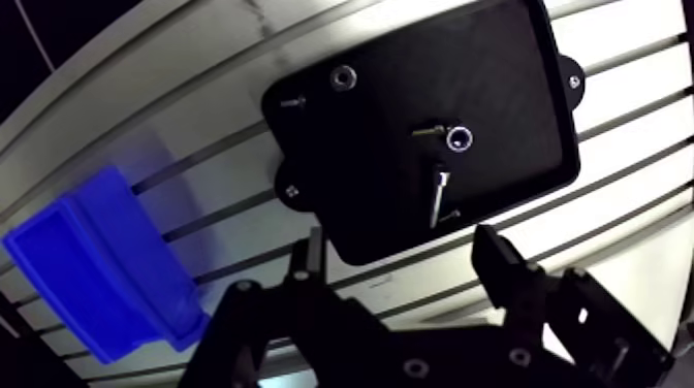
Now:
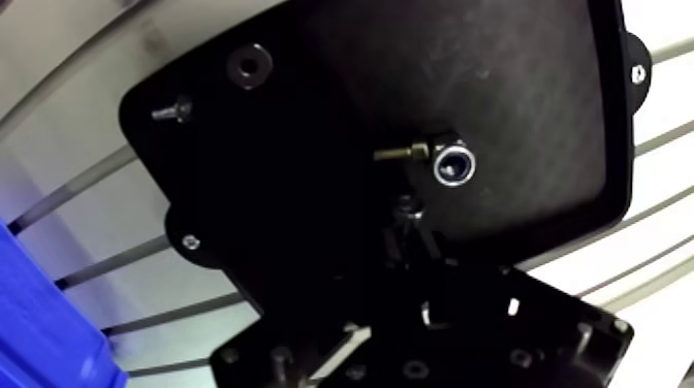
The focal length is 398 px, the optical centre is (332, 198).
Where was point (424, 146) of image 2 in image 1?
[441, 127]
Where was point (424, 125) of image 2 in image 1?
[440, 115]
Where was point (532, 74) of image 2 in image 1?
[504, 85]
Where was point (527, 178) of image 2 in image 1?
[506, 150]
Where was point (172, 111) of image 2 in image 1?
[295, 102]
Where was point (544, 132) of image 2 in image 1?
[515, 120]
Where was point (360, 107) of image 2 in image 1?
[404, 104]
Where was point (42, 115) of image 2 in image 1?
[189, 101]
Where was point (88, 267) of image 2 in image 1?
[196, 221]
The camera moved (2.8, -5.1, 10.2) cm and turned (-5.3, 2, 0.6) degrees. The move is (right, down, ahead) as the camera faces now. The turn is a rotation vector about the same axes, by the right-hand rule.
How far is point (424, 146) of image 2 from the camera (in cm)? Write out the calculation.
Same point in image 1: (441, 127)
Lens distortion: small
Without the rotation = (441, 127) rotated by (5.3, -2, -0.6) degrees = (427, 88)
Disparity in y = 88 − 146 = -58 px
Pixels from centre = 88 − 198 = -110 px
Depth = (focal length × move down − pixels from centre × move ahead) ÷ disparity = (398 × (-5.1) − (-110) × 10.2) ÷ (-58) = (-2029.8 − (-1122)) ÷ (-58) = -907.8 ÷ (-58) = 15.7 cm
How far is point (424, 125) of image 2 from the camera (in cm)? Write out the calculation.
Same point in image 1: (440, 115)
Lens distortion: small
Without the rotation = (440, 115) rotated by (5.3, -2, -0.6) degrees = (427, 76)
Disparity in y = 76 − 125 = -49 px
Pixels from centre = 76 − 198 = -122 px
Depth = (focal length × move down − pixels from centre × move ahead) ÷ disparity = (398 × (-5.1) − (-122) × 10.2) ÷ (-49) = (-2029.8 − (-1244.4)) ÷ (-49) = -785.4 ÷ (-49) = 16.0 cm
